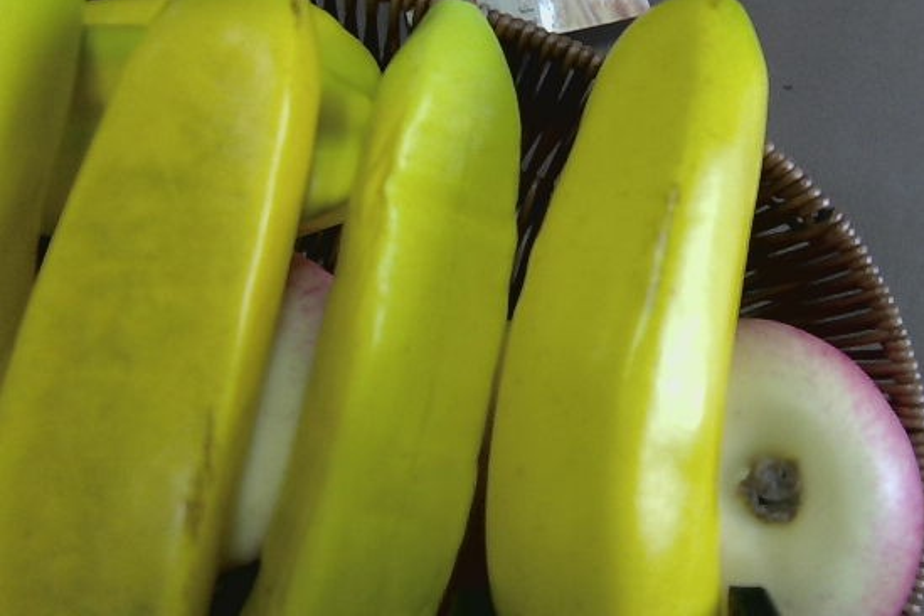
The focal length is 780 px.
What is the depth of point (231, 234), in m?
0.126
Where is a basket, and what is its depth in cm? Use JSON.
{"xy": [842, 298], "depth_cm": 20.6}
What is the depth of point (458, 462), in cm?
14.4
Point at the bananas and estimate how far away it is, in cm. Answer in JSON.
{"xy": [621, 315], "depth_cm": 13.6}
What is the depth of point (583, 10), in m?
0.235
